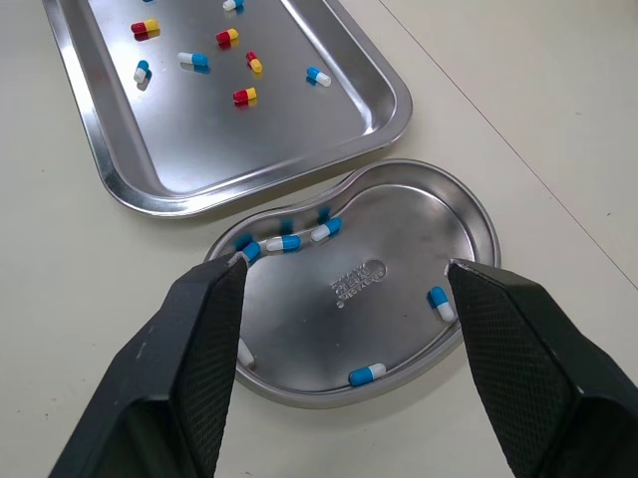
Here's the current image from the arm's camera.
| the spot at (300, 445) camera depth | 18.6 centimetres |
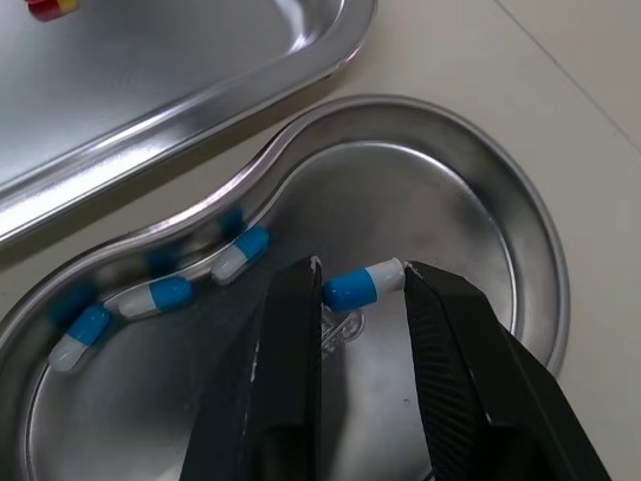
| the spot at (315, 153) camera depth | 15.8 centimetres |
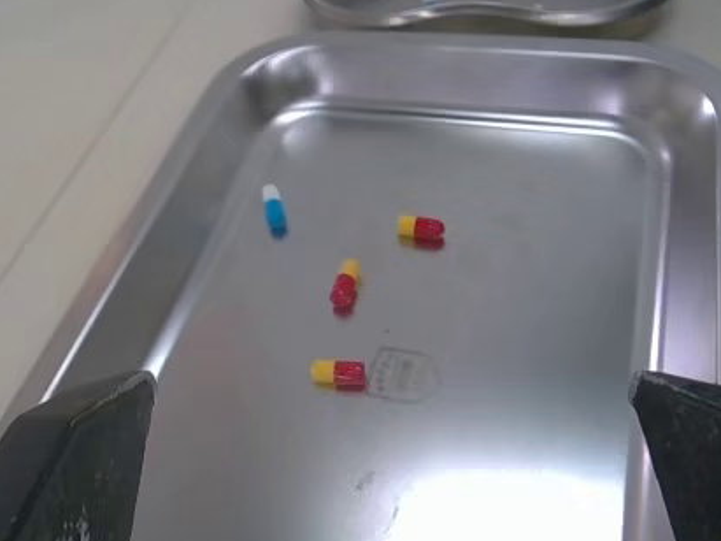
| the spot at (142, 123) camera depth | 33.6 centimetres |
